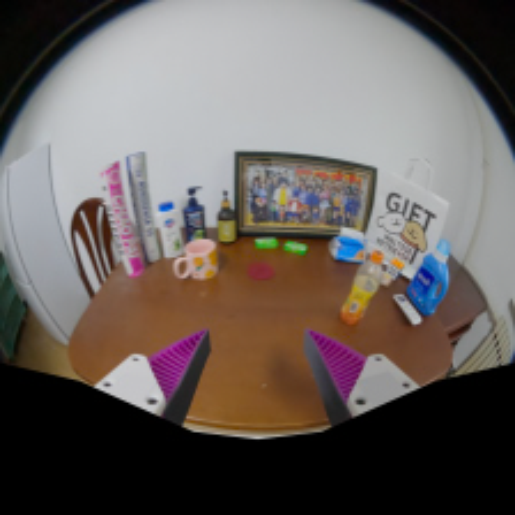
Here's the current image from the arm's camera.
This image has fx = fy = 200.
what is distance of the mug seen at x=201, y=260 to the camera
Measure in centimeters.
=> 56.9
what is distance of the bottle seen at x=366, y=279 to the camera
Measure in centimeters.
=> 38.7
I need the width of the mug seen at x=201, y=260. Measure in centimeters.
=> 11.8
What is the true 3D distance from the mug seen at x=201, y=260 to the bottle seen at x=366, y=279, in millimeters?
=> 441
